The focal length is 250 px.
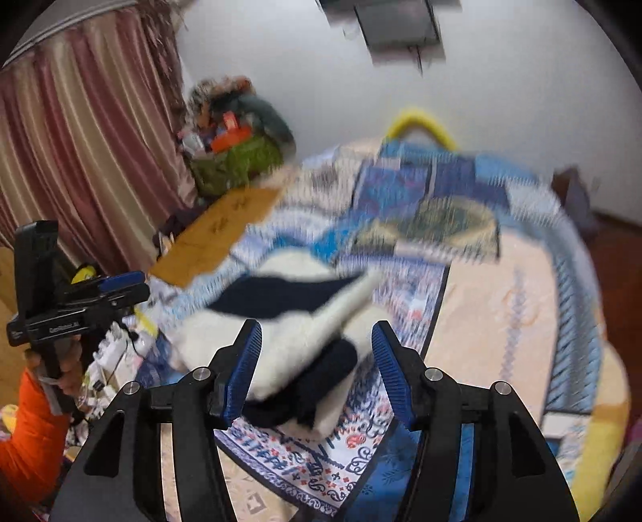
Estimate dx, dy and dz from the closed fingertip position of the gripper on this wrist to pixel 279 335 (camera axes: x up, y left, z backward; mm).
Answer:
(-13, 26, -47)

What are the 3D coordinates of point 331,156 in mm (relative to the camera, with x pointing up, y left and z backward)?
(358, -60, -753)

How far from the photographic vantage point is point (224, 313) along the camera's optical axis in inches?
10.54

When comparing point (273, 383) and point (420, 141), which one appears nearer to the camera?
point (273, 383)

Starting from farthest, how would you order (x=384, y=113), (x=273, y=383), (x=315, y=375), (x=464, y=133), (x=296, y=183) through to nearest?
(x=384, y=113), (x=464, y=133), (x=296, y=183), (x=315, y=375), (x=273, y=383)

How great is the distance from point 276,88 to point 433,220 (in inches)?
61.67

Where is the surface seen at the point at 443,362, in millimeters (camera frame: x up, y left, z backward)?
(-100, -136, -219)

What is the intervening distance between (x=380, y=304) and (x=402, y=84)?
135.9 centimetres

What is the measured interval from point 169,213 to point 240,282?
5.104 feet

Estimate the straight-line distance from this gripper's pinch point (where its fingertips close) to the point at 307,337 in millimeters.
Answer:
45

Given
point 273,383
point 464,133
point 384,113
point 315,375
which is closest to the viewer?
point 273,383

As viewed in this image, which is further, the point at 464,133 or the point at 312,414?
the point at 464,133

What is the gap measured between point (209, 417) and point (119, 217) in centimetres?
171.3

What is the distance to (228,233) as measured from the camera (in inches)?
29.42

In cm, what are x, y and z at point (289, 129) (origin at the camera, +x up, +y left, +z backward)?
(95.0, 16.4, -153.5)

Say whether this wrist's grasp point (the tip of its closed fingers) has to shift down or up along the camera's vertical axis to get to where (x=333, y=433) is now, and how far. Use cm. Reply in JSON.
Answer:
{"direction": "down", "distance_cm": 10.8}

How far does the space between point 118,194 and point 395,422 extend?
1786mm

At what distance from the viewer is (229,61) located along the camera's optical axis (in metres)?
1.296

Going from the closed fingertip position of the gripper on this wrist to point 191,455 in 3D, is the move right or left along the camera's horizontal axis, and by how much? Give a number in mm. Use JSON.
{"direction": "left", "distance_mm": 31}

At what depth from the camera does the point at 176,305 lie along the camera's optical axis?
471mm

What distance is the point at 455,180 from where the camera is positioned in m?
0.541

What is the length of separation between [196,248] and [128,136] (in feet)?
4.251

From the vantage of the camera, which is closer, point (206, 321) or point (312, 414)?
point (312, 414)

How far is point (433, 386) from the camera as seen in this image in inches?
2.63

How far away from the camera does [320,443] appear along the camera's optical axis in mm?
174

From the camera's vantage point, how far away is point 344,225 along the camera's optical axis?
493 mm

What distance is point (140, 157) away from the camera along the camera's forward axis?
1284mm
